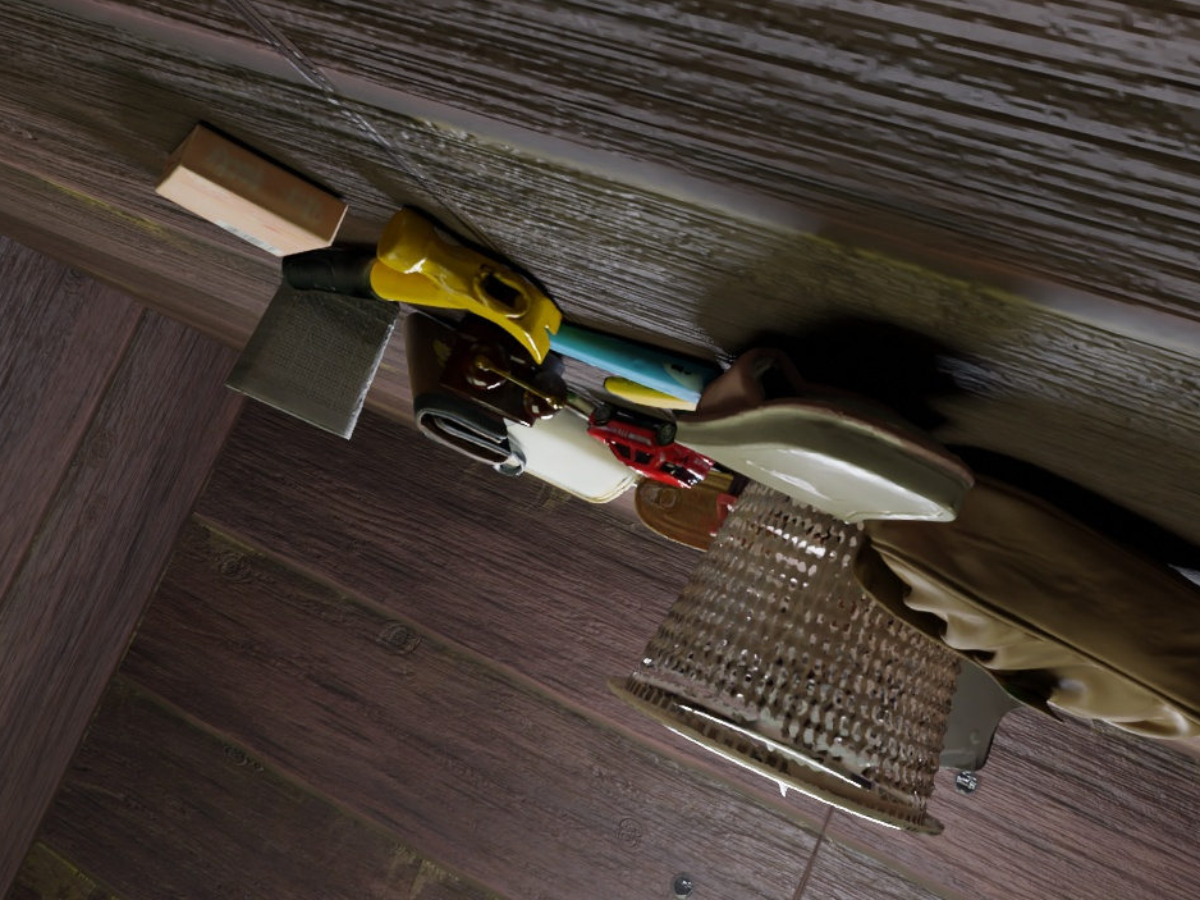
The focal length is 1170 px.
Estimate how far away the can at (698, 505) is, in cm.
108.8
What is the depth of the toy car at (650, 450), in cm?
95.9
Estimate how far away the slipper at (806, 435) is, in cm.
54.7
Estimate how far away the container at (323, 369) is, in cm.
91.0
